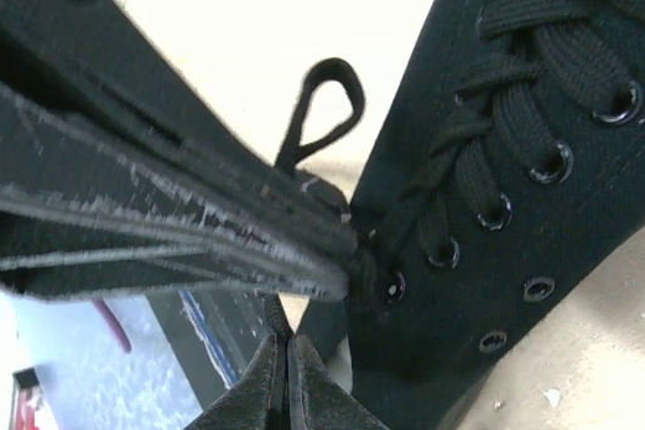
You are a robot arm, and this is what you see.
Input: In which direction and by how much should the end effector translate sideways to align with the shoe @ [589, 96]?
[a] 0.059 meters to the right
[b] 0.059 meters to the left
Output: a
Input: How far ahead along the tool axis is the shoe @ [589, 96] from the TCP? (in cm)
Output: 1.2 centimeters
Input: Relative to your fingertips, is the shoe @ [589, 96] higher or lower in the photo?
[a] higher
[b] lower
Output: a
